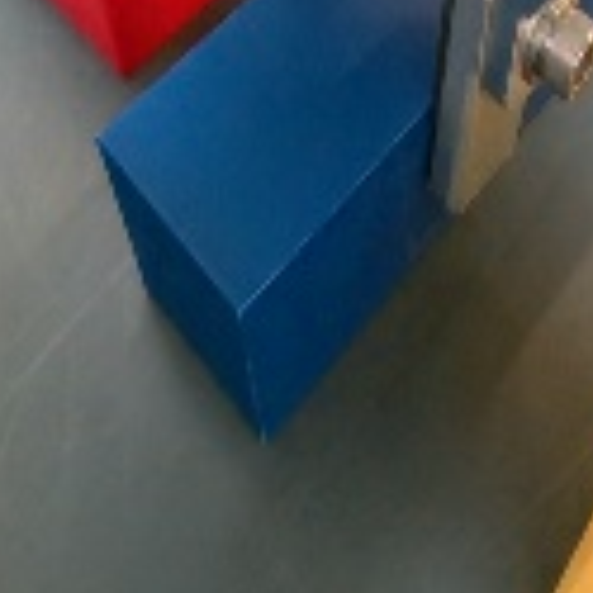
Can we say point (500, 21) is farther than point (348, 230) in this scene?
No

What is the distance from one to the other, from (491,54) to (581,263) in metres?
0.04

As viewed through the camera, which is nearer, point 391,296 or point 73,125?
point 391,296

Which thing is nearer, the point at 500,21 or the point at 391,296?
the point at 500,21

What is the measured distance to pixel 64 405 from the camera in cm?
14.7

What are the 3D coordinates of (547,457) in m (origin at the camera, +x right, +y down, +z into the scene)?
(0.047, 0.022, 0.137)

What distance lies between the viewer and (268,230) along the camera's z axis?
5.31 inches

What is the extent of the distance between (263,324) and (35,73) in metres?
0.09

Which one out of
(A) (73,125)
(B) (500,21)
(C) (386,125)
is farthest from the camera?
(A) (73,125)

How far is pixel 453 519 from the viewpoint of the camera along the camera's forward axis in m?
0.13

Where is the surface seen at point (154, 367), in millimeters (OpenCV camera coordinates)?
(-28, 10, 149)

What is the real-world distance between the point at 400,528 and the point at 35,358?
0.249 feet

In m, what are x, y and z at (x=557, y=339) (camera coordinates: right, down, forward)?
(0.052, 0.006, 0.146)

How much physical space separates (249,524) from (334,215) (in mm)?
44

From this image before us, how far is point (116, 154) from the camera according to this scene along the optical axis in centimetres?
14.7

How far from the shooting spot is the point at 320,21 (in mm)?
155

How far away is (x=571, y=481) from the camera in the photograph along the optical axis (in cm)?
13.5

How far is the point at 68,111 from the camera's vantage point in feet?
0.58

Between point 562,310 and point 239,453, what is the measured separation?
0.222ft

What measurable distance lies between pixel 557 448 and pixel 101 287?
0.308 feet

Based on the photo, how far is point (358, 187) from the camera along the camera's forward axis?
13.8 cm

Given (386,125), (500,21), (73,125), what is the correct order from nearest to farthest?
(500,21) → (386,125) → (73,125)

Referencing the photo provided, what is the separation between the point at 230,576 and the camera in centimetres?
13.2
